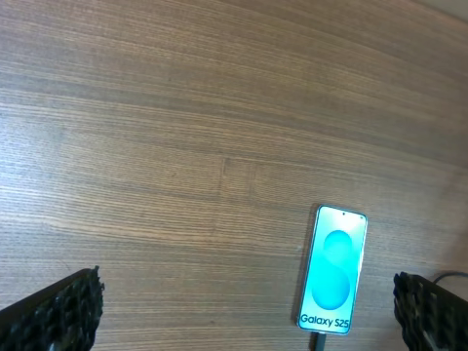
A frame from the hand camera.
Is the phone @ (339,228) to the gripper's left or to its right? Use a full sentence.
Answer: The lateral correction needed for the phone is to the right.
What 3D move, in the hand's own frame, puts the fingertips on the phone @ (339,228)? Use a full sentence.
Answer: Measured from the fingertips in the gripper frame, the phone @ (339,228) lies 10.5 cm to the right, 15.7 cm down and 25.1 cm forward.
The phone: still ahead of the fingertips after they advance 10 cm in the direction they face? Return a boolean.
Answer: true
